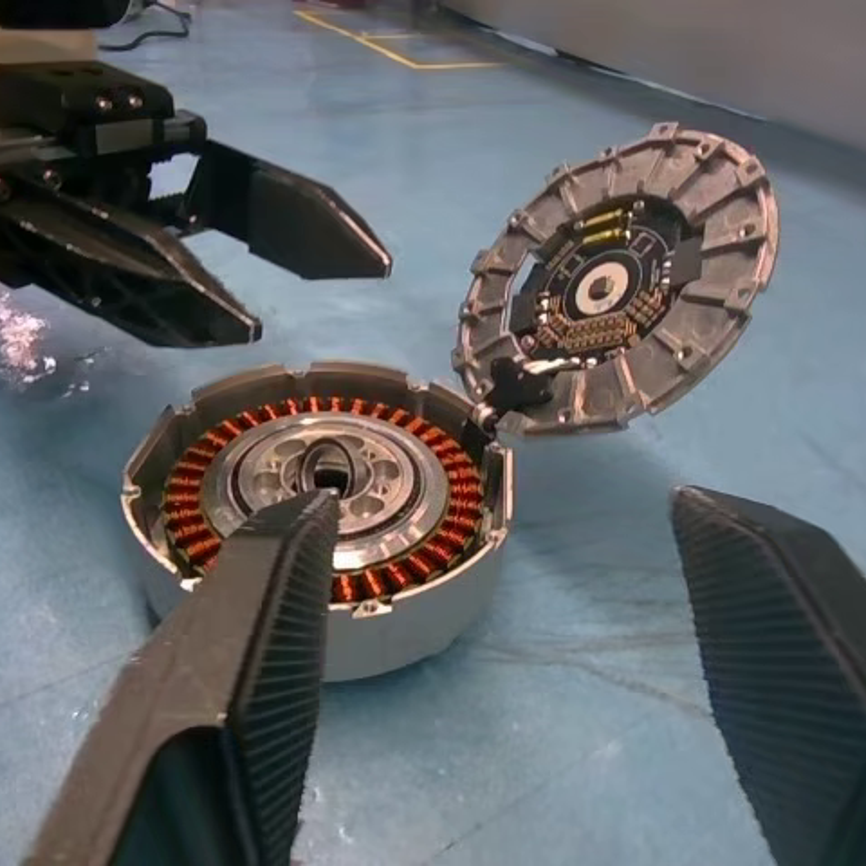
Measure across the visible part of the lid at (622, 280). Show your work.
Real size ≈ 9.0 cm
Edges: (491, 412), (750, 153)
Size in the image = √((750 − 491)² + (412 − 153)²) = 366 px
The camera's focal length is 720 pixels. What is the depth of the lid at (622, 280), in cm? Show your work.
Depth = focal length × real size ÷ size in the image = 720 × 9.0 ÷ 366 = 17.7 cm
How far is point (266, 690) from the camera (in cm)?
6.8
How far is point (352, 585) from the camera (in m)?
0.158
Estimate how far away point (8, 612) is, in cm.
17.9
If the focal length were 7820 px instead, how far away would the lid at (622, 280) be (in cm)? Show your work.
Depth = focal length × real size ÷ size in the image = 7820 × 9.0 ÷ 366 = 192.3 cm
